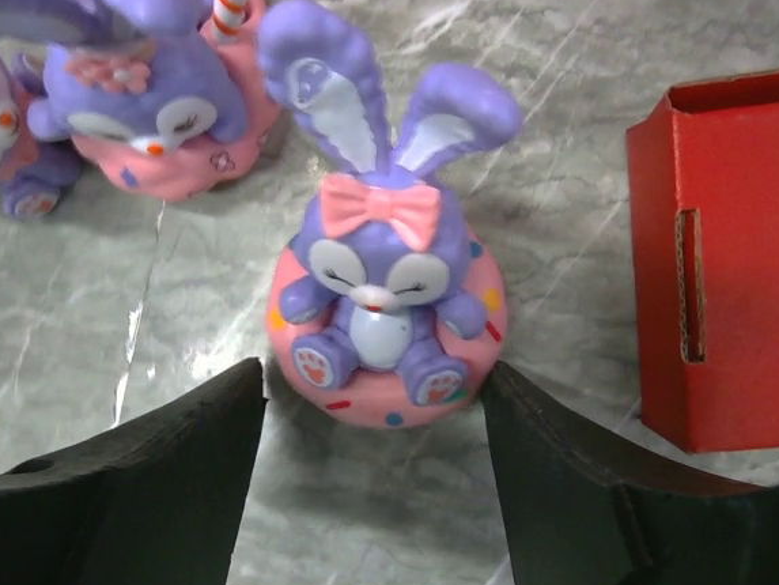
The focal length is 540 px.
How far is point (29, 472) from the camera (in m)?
0.07
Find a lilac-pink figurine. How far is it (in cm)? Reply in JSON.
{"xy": [388, 320], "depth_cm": 11.6}
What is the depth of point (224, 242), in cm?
15.4
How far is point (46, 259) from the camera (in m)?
0.16
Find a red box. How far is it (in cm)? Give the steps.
Position in the image: (723, 153)
Endpoints: (721, 80), (721, 449)
Apparent span = 449 - 80 = 369 px
Real span: about 8.4 cm
Distance from the camera = focal length * real span / apparent span = 540 * 8.4 / 369 = 12.3 cm
